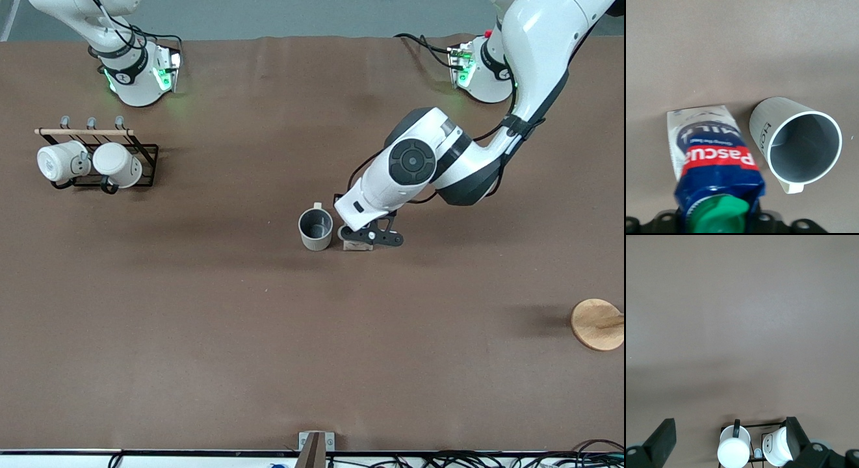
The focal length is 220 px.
Measured from the fingertips in the gripper frame, the milk located at (x=712, y=158) lies 0cm to the left, 4cm up and 2cm back.
